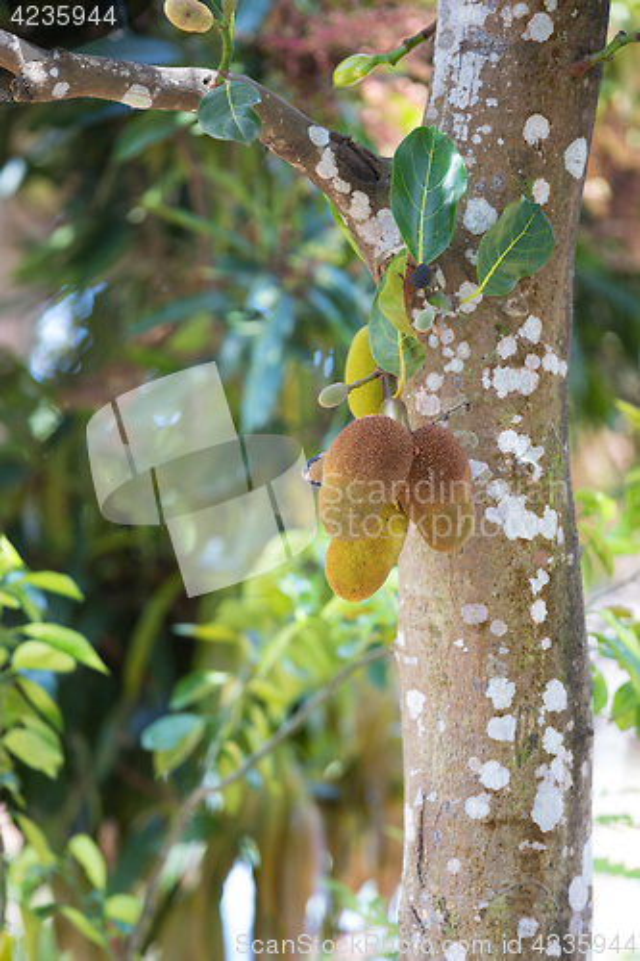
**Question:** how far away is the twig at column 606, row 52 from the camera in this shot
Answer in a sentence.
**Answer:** The twig at column 606, row 52 has a depth from the camera of 1125 millimeters.

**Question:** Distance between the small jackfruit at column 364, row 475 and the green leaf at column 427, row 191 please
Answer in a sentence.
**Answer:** The straight-line distance between the small jackfruit at column 364, row 475 and the green leaf at column 427, row 191 is 284 millimeters.

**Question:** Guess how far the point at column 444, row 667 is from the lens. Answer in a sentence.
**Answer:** The range from the camera to the point at column 444, row 667 is 1179 millimeters.

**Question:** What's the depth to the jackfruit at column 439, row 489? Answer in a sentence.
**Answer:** The jackfruit at column 439, row 489 lies at roughly 1051 millimeters from the camera.

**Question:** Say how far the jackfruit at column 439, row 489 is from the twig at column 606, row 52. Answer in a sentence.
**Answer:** The distance from the jackfruit at column 439, row 489 to the twig at column 606, row 52 is 469 millimeters.

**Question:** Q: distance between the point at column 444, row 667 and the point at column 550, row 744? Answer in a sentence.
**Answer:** The distance separating the point at column 444, row 667 and the point at column 550, row 744 is roughly 131 millimeters.

